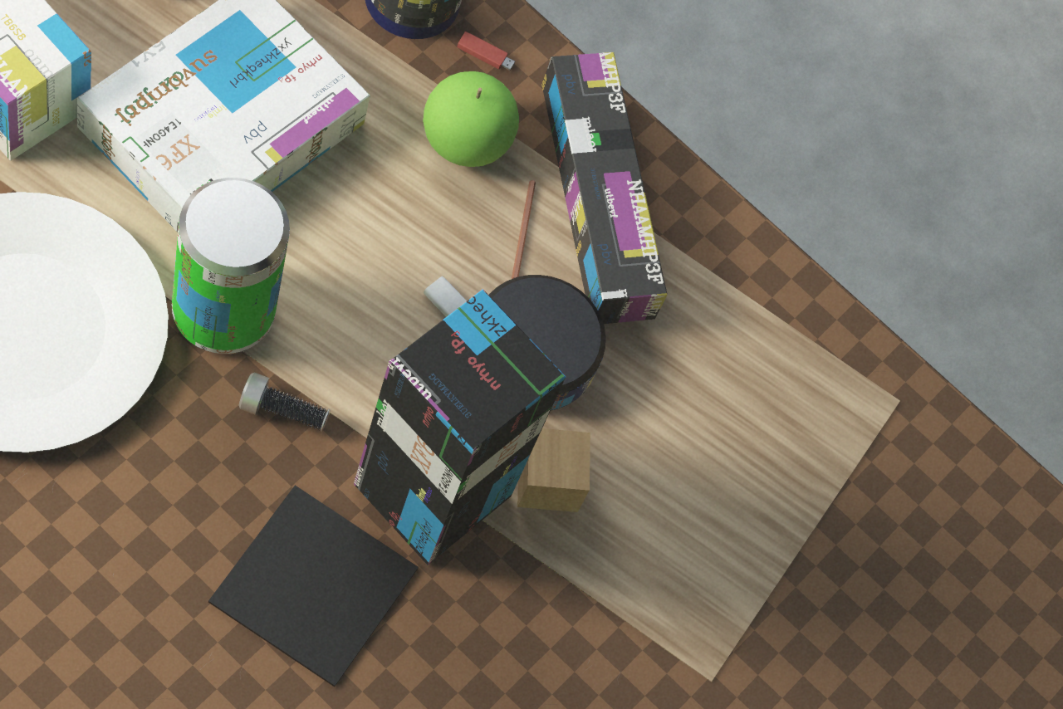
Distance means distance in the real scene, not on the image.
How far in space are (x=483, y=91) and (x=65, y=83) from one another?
0.269m

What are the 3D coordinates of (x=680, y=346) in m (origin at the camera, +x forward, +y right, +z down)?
(1.599, 0.098, -0.005)

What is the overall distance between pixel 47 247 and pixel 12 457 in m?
0.142

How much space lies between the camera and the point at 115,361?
4.975ft

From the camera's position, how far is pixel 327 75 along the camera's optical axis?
5.222ft

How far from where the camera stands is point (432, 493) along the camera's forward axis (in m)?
1.422

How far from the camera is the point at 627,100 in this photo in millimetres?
1671

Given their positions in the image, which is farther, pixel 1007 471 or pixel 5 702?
pixel 1007 471

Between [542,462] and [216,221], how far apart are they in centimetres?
25.2

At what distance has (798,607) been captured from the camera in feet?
5.047

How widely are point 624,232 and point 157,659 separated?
0.409 m

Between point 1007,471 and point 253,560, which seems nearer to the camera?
point 253,560

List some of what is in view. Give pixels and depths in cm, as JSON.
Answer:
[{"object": "box", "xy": [456, 425], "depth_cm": 133.8}]

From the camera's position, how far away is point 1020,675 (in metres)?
1.545

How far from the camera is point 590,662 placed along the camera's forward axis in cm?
150.0

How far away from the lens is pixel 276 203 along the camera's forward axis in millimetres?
1454

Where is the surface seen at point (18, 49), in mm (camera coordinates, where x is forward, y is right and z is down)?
(1522, -322, -192)

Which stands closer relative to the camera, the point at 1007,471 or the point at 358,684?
the point at 358,684
